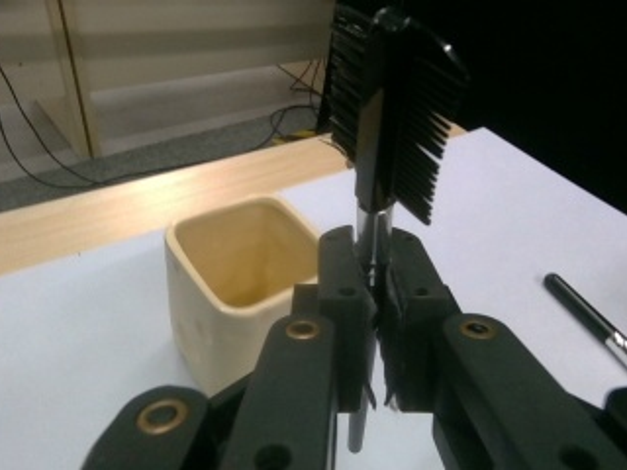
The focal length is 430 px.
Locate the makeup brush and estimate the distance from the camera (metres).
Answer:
[608, 339], 0.372 metres

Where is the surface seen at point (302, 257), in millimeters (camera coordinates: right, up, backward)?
(-7, -14, -274)

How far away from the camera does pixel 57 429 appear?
0.834 ft

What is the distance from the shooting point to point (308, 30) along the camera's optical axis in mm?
1751

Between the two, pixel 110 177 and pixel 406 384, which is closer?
pixel 406 384

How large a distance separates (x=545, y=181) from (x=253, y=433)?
635mm

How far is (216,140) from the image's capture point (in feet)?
5.703

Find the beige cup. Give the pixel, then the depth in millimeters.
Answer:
[236,284], 312 millimeters

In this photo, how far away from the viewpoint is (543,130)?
107.7 cm

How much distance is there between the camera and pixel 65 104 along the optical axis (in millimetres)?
1319

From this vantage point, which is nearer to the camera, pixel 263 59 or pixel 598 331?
pixel 598 331

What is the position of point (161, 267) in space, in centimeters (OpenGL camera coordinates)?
(-12.5, -2.7, -35.5)

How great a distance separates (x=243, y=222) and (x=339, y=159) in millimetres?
309

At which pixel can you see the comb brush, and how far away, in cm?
(394,108), 7.5 cm

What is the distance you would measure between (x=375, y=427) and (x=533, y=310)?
8.21 inches

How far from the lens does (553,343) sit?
370mm

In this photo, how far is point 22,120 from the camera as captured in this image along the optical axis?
125.8 cm

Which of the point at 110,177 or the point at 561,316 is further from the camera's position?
the point at 110,177

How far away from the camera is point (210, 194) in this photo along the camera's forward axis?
0.467m

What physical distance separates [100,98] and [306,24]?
2.755 feet
